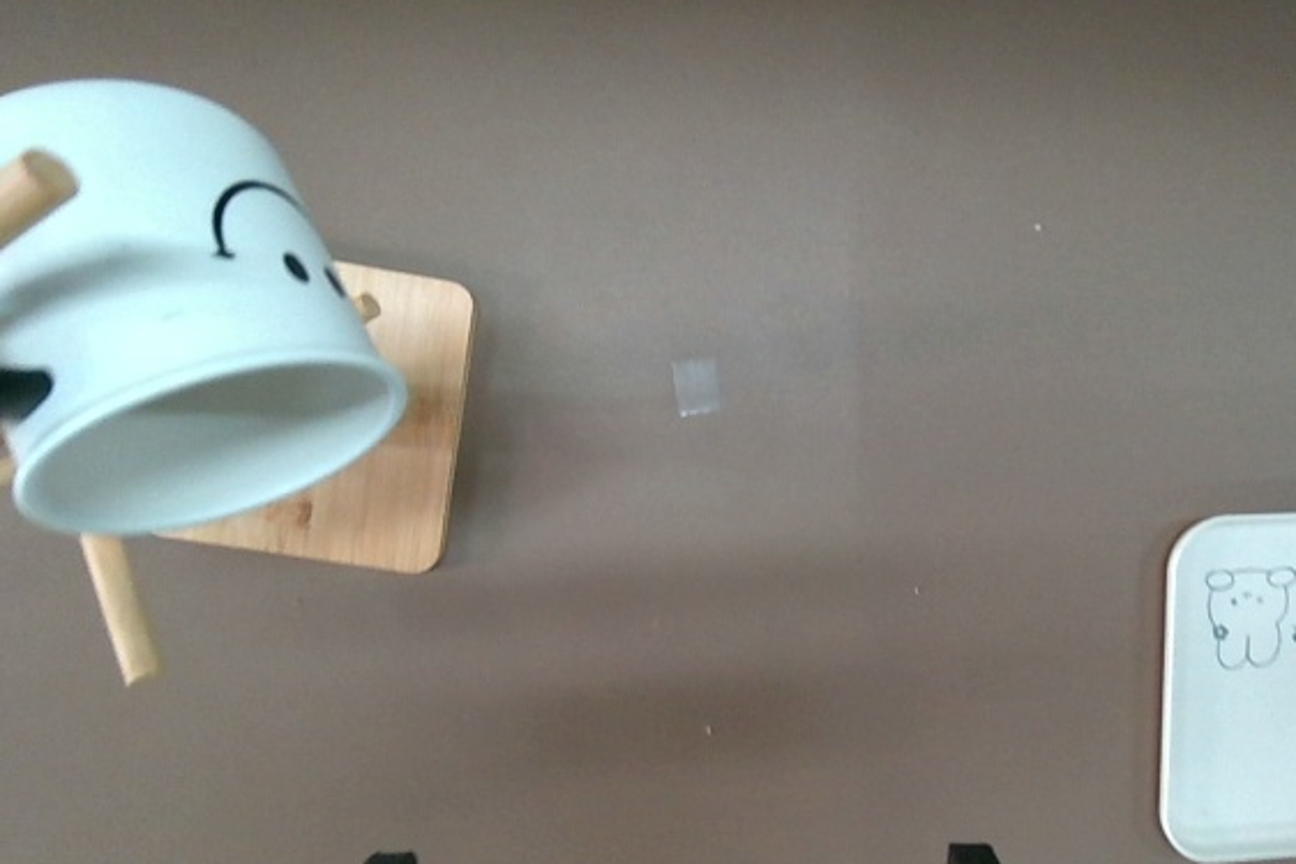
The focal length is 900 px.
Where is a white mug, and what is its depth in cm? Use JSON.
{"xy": [181, 323], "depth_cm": 20.1}
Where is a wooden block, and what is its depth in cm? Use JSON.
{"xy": [377, 514], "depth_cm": 48.9}
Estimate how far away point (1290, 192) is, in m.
0.523
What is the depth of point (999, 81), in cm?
50.0
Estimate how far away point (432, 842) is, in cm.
51.6
